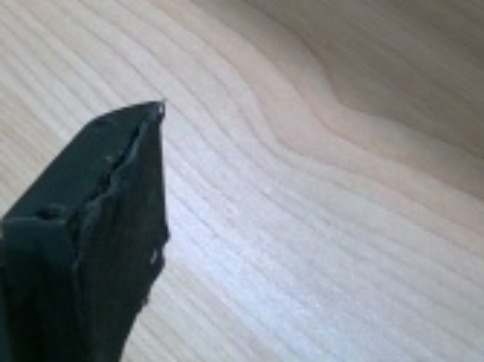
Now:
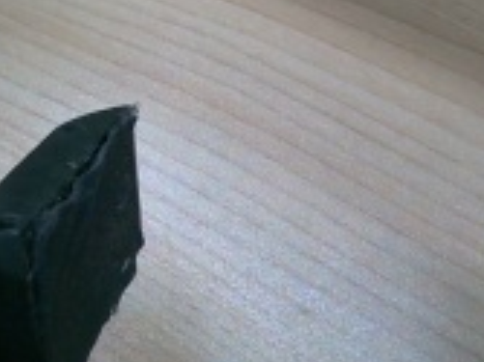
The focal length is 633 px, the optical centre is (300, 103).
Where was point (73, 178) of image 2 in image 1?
on the gripper
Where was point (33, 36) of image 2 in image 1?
[360, 309]
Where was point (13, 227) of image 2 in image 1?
on the gripper
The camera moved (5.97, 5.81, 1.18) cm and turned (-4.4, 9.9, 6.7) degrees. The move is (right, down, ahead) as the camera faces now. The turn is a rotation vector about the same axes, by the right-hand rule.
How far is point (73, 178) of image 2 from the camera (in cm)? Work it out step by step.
Match in image 1: it moves with the camera, so can't triangulate
Estimated depth: about 7.5 cm
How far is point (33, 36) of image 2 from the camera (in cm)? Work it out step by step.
Match in image 1: (360, 309)
Lens distortion: small
Corrected for the turn = (360, 309) rotated by (4.4, -9.9, -6.7) degrees = (271, 254)
Shift in x = 271 - 33 = 238 px
Pixels from centre = 271 - 300 = -29 px
Depth = (focal length * move right - pixels from centre * move ahead) / shift = (633 * 5.97 - (-29) * 1.18) / 238 = (3779.01 - (-34.22)) / 238 = 3813.23 / 238 = 16.0 cm
